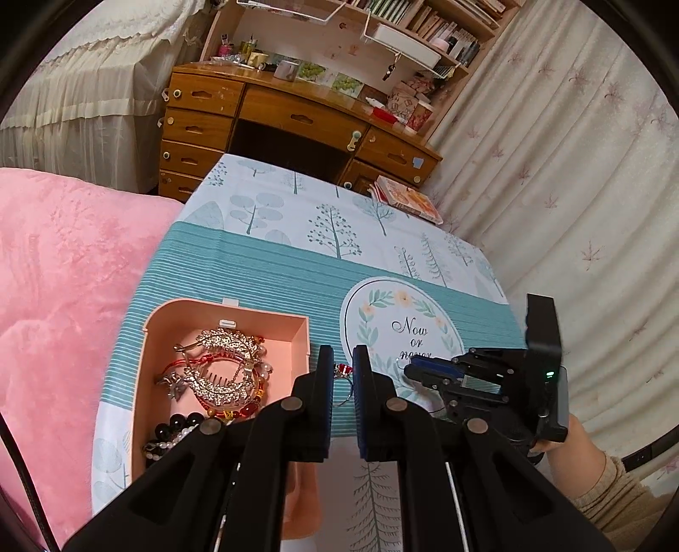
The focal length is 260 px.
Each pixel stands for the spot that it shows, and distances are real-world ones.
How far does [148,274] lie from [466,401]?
333 millimetres

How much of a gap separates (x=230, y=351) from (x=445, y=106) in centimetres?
136.1

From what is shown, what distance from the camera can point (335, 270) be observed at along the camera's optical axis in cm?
34.0

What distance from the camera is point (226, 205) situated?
330mm

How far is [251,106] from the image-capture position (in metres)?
0.766

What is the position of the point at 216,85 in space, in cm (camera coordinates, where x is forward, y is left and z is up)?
(66.9, 44.9, 74.8)

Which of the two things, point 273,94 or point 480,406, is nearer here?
point 480,406

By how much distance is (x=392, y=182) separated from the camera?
3.001ft

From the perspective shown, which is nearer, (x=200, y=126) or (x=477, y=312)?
(x=477, y=312)

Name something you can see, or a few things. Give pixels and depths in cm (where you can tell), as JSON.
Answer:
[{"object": "pink jewelry box", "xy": [297, 340], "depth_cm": 22.6}, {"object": "wooden desk", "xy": [276, 115], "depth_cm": 80.5}, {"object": "pink blanket", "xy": [64, 276]}, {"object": "rhinestone hair comb", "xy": [221, 365], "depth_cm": 20.4}, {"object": "red stone", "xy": [343, 369], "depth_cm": 25.5}]

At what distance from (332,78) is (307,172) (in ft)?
2.147

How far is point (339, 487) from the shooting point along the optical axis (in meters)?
0.179

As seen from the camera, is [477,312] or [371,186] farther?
[371,186]

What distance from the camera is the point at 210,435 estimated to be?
6.3 centimetres

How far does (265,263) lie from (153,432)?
0.715ft

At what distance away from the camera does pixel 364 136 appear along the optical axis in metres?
0.889

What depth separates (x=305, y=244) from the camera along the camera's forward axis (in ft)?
1.137

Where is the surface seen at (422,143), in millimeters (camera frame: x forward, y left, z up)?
(968, -370, 630)
